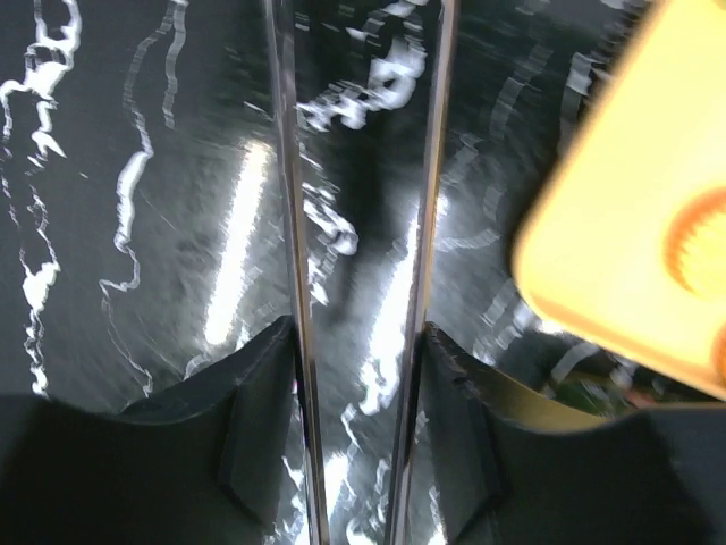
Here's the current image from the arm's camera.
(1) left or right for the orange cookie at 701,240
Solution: right
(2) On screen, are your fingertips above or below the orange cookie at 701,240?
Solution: Below
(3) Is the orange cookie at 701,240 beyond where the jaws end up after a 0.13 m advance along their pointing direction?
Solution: No
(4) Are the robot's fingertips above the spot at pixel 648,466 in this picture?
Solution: Yes
